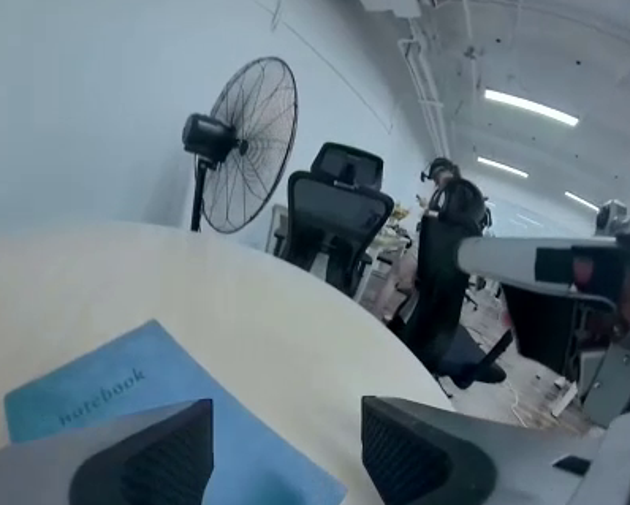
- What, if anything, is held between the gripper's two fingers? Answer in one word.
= Nothing
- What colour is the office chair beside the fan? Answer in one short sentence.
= The office chair is black.
- what is distance of the spot at (x=246, y=124) to the camera
Give it in feet.
= 3.1
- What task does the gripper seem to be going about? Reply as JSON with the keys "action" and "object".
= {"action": "reaching to pick up", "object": "notebook"}
- how far is it the spot at (x=246, y=124) to the surface at (x=352, y=201)
Give it in feet.
= 2.0
- Which one is farther, camera-wise: the surface at (x=423, y=122) or the surface at (x=342, y=121)?
= surface at (x=423, y=122)
